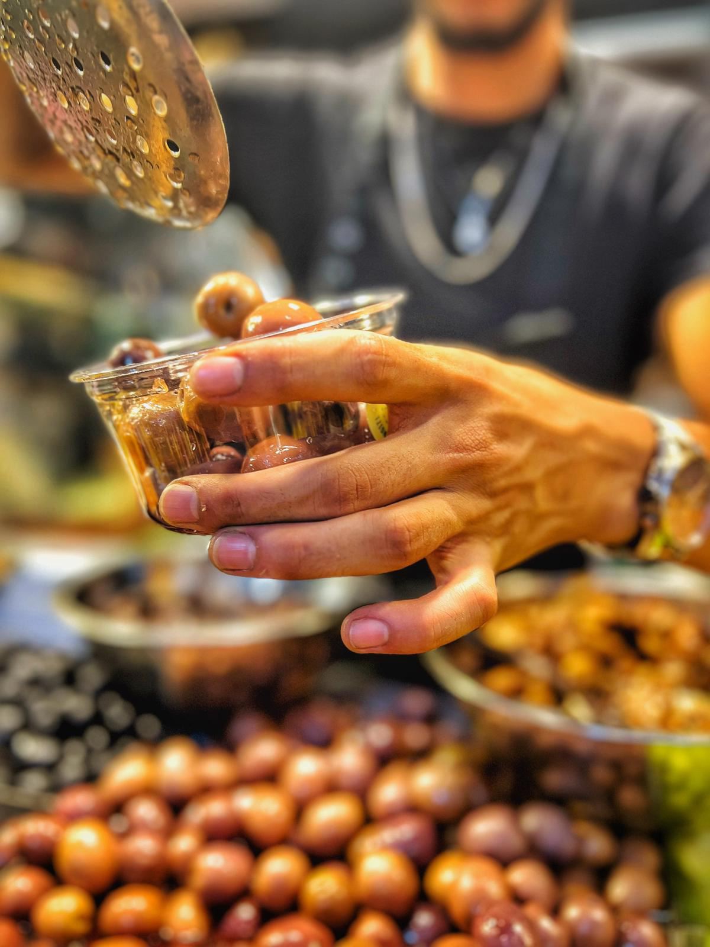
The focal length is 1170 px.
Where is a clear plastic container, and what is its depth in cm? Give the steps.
Location: (227, 432)
Edges: (113, 438), (395, 329)
Size in the image = √((395 - 113)² + (438 - 329)²) = 302 px
Physical size ≈ 11.2 cm
Depth = focal length × physical size / size in the image = 1170 × 11.2 / 302 = 43.4 cm
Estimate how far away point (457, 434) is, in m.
0.446
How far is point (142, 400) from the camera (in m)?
0.438
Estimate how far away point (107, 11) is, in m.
0.401
